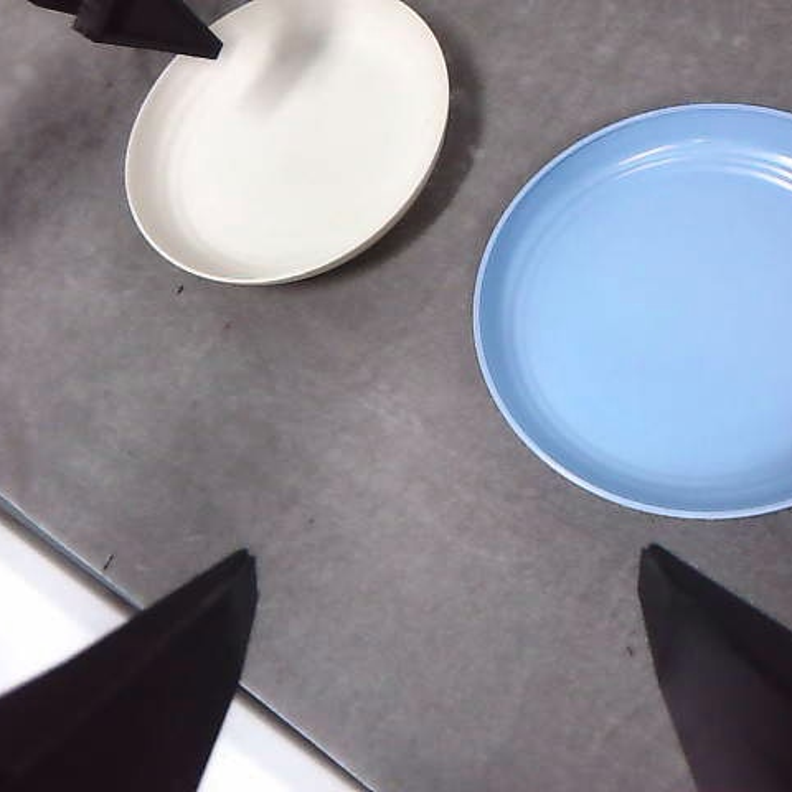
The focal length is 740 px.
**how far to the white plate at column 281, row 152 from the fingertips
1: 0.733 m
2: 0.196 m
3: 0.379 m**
3

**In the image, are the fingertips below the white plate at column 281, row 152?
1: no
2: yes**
2

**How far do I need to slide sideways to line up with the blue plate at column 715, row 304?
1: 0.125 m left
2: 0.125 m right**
2

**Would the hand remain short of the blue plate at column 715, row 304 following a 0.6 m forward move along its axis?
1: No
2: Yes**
1

